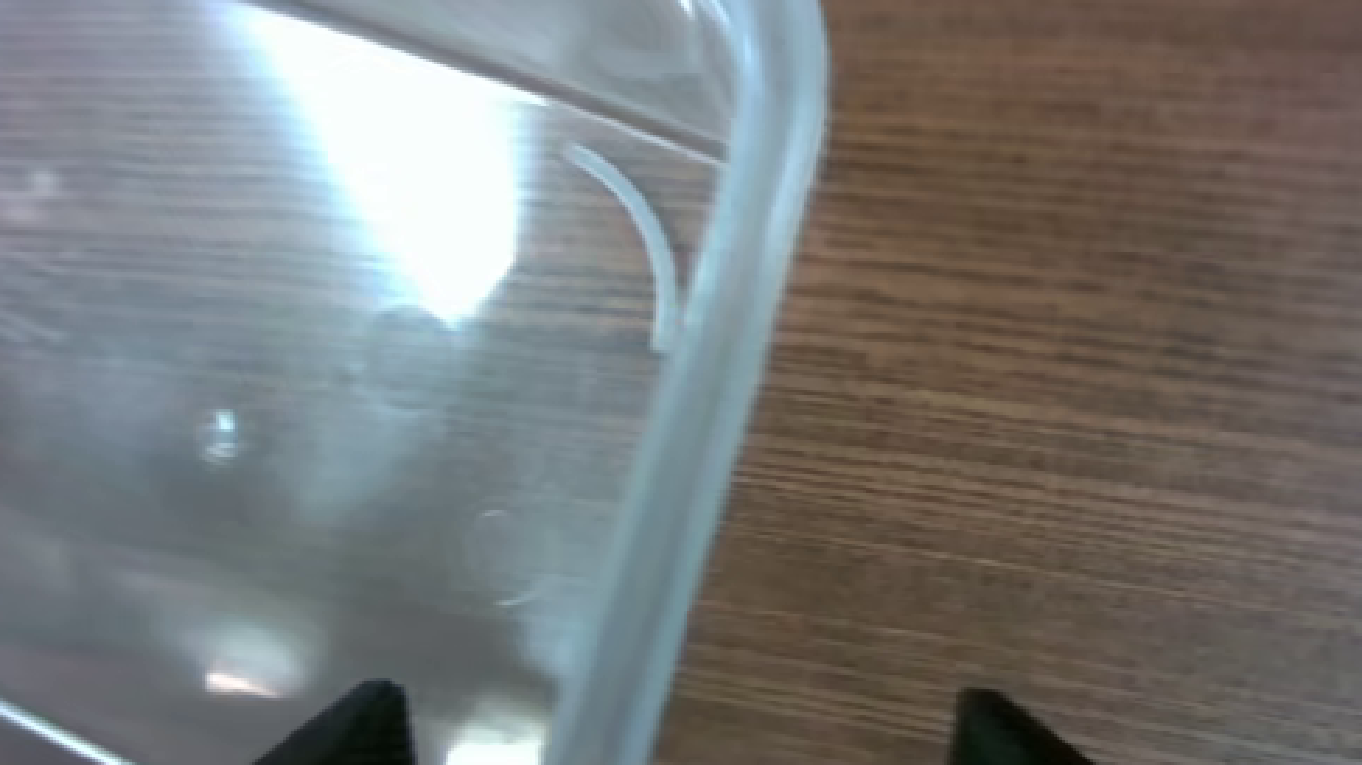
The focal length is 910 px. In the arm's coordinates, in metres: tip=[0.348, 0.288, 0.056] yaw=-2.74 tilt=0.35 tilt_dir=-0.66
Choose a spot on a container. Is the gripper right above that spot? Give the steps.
Container: pixel (304, 183)
Where the gripper would land: (746, 544)
Gap right in the image ≈ -0.082 m
Gap up in the image ≈ 0.064 m
Image right, in the arm's axes = (cos(yaw), sin(yaw)) = (cos(-2.74), sin(-2.74)) = (-0.920, -0.391)
Image up, in the arm's axes = (-sin(yaw), cos(yaw)) = (0.391, -0.920)
Move = gap right × image right + gap up × image up = -0.082 × (-0.920, -0.391) + 0.064 × (0.391, -0.920) = (0.100, -0.027) m
Target = tip + move = (0.348, 0.288) + (0.100, -0.027) = (0.448, 0.261) m
Length of the move = √(0.100² + (-0.027)²) = 0.104 m
Lined up (within 0.02 m)? 0.104 ≥ 0.02, so no
